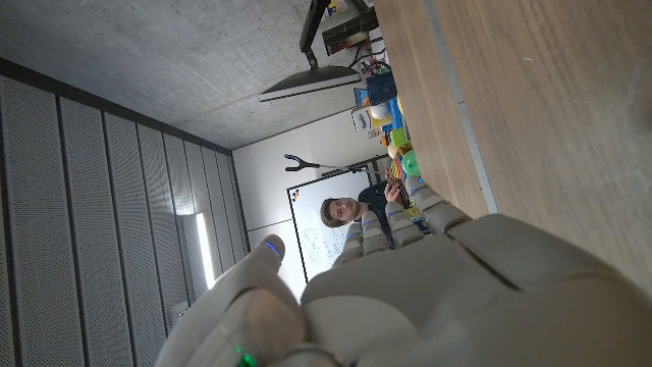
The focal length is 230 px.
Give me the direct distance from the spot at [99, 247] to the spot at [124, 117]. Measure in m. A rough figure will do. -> Approx. 0.8 meters.
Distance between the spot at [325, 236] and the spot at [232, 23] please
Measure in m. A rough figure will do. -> Approx. 1.6 meters.
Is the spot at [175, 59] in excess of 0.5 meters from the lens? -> Yes.
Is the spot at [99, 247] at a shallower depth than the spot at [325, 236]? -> Yes.
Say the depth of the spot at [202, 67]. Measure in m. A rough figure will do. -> Approx. 1.4 meters.
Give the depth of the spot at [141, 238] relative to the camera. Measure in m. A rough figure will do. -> Approx. 1.5 meters.
